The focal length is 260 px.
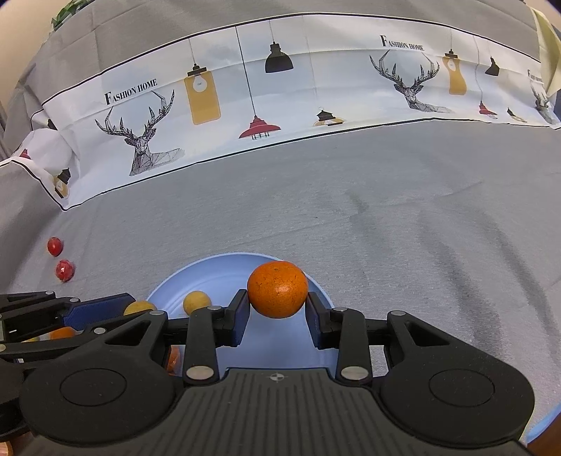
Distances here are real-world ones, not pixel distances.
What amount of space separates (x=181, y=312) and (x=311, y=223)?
0.583 feet

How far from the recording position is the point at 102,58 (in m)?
0.382

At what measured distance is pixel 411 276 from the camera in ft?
0.783

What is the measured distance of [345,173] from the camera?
14.30 inches

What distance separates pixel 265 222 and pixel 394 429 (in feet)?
0.964

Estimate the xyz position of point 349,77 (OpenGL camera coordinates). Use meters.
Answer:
(0.152, 0.340, -0.476)

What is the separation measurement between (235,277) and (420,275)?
190 millimetres

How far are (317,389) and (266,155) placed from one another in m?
0.411

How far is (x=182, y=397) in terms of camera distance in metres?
0.047

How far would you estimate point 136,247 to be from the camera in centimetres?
32.7

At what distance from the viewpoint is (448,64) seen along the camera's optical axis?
0.447 meters

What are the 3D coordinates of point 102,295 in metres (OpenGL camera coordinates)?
(-0.227, -0.077, -0.277)

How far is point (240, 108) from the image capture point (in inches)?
19.40

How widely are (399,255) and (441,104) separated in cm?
49.7

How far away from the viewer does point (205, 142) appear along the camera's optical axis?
19.09 inches

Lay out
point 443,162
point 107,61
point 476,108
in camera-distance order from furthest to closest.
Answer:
point 476,108, point 107,61, point 443,162

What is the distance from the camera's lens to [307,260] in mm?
276

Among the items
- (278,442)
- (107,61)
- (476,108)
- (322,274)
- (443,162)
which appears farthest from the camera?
(476,108)

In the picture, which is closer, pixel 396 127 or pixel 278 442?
pixel 278 442

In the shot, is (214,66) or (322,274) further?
(214,66)

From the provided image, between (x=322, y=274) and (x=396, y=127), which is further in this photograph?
(x=396, y=127)

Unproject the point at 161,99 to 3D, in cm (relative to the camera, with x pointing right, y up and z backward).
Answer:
(-24.9, 29.0, -46.6)

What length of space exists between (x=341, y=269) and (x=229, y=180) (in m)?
0.224
